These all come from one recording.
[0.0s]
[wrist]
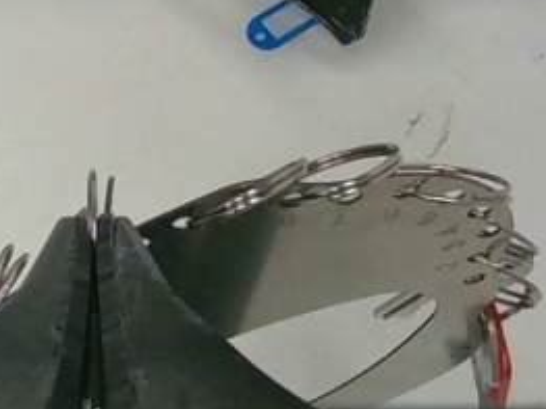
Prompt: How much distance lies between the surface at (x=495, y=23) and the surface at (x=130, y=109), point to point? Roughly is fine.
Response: Close to 195 mm.

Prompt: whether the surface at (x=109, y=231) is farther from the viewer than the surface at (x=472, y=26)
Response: No.

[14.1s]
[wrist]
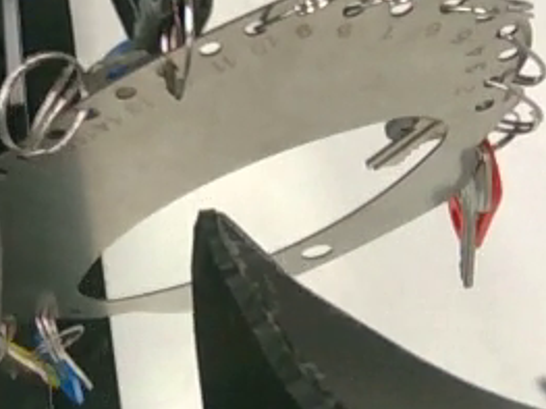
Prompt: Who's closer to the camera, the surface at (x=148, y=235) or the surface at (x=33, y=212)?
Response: The surface at (x=33, y=212) is nearer the lens.

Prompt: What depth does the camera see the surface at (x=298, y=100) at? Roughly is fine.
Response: Looks like 180 mm.

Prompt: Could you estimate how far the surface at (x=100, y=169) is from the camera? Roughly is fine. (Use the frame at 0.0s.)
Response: I'd say 460 mm.

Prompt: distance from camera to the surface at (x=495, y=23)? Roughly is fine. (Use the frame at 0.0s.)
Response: 487 mm, roughly.

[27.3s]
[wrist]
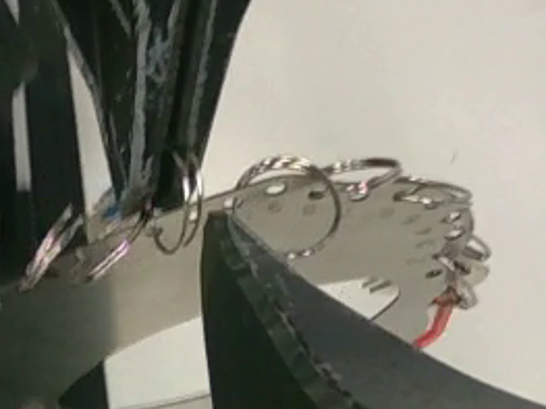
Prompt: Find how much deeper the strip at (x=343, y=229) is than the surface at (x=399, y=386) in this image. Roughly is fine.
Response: Just about 130 mm.

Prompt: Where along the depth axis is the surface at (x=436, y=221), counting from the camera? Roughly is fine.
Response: Roughly 223 mm from the viewpoint.

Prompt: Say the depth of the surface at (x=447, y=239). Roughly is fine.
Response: The depth is 228 mm.

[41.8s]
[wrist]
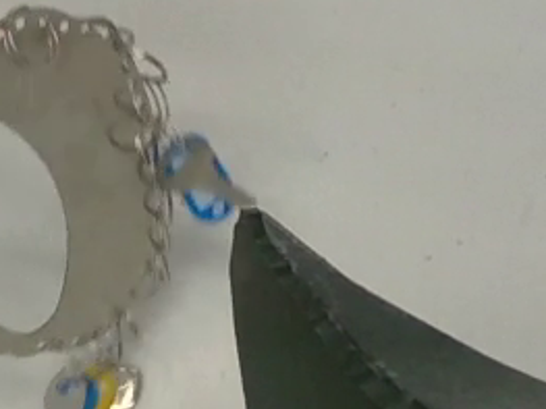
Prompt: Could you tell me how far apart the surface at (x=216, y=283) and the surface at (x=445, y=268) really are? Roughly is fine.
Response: 109 mm or so.

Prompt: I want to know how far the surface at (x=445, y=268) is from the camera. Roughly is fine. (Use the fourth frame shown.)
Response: Somewhere near 447 mm.

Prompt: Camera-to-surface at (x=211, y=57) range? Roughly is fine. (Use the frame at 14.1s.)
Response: Close to 167 mm.

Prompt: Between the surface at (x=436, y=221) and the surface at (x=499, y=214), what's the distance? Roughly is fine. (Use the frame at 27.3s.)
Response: 462 mm or so.

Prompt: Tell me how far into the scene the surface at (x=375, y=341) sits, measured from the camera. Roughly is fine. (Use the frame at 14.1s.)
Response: About 96 mm.

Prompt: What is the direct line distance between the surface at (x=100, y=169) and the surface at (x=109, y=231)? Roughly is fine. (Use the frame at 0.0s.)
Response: Around 337 mm, point to point.

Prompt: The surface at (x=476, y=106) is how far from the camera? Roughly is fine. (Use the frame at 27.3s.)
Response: The depth is 723 mm.

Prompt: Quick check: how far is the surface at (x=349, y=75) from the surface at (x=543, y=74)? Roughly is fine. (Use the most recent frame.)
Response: Just about 98 mm.

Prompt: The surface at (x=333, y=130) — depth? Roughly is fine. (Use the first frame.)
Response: It's about 463 mm away.

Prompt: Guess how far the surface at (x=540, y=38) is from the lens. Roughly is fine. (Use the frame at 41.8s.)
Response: That's 509 mm.

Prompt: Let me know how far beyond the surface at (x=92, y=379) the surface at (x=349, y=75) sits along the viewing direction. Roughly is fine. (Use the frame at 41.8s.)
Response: 76 mm, approximately.

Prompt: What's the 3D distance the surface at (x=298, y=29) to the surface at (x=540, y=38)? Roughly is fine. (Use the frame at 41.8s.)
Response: About 131 mm, straight-line.

